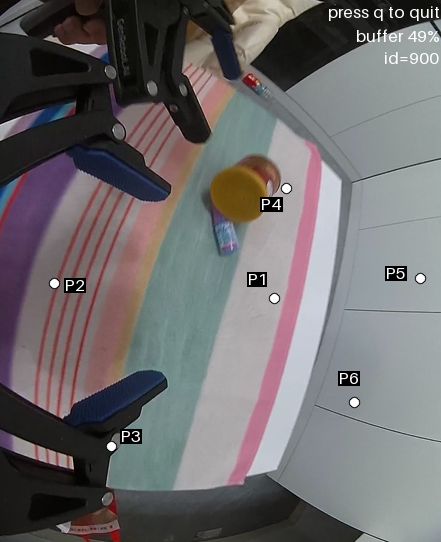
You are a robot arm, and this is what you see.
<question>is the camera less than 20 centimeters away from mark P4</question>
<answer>no</answer>
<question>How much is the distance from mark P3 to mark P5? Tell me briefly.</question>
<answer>About 108.4 centimeters.</answer>
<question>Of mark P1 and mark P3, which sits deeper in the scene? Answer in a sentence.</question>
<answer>Mark P1 is the farther one.</answer>
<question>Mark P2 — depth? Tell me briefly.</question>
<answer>About 16.5 centimeters from the camera.</answer>
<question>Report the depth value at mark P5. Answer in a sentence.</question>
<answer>I'd say 70.9 centimeters.</answer>
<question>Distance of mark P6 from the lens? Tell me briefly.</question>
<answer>Close to 71.0 centimeters.</answer>
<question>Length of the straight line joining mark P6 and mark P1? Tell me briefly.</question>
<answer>79.7 centimeters</answer>
